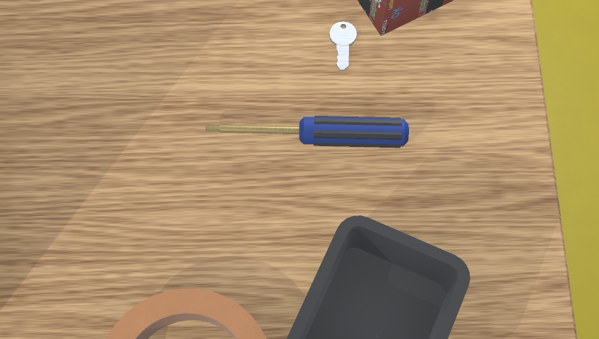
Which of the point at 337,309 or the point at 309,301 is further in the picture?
the point at 337,309

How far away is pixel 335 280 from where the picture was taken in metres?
0.545

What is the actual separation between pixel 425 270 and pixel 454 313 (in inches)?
1.85

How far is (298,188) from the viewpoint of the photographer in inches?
22.43

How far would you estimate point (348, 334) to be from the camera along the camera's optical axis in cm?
53.3

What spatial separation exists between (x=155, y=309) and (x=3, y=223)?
0.126m

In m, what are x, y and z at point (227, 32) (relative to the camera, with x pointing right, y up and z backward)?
(-0.052, 0.098, -0.610)

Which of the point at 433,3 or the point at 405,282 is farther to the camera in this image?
the point at 433,3

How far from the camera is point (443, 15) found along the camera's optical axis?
2.016 ft

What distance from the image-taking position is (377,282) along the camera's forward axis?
0.544 m

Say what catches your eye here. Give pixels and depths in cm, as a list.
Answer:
- screwdriver (335,131): 56.4 cm

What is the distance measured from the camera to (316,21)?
61.3cm

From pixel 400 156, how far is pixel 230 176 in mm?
116

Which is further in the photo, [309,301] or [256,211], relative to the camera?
[256,211]

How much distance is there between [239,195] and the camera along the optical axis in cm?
56.8

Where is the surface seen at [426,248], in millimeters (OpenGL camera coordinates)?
(75, -46, -502)

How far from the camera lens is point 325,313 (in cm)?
53.8

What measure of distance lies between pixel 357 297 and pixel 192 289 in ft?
0.341
